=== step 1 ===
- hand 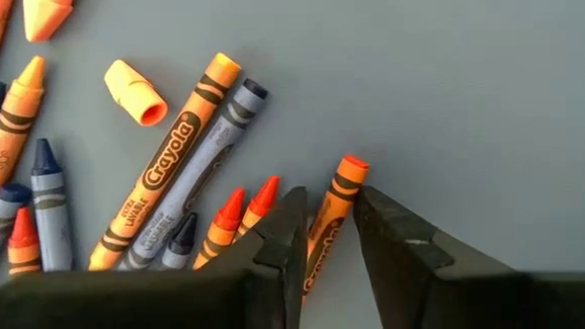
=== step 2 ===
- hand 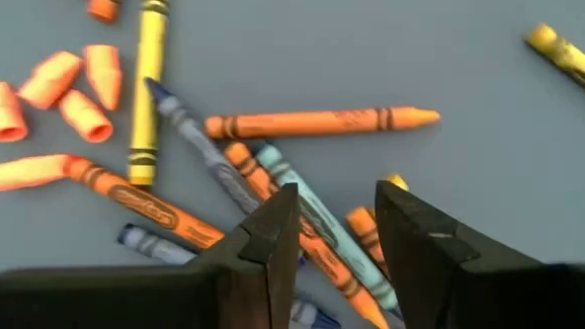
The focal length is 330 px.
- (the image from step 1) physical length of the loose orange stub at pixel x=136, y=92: 2.2 cm
